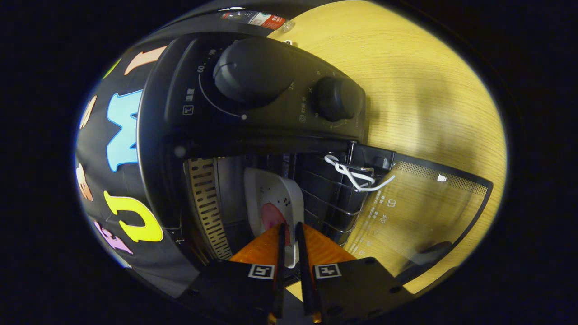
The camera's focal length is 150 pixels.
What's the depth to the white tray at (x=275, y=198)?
About 15.8 centimetres from the camera.
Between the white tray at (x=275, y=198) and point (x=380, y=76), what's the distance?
That's roughly 22.2 centimetres.
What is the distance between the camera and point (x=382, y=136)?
Close to 14.3 centimetres.
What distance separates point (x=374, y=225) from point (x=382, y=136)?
About 12.4 centimetres apart.
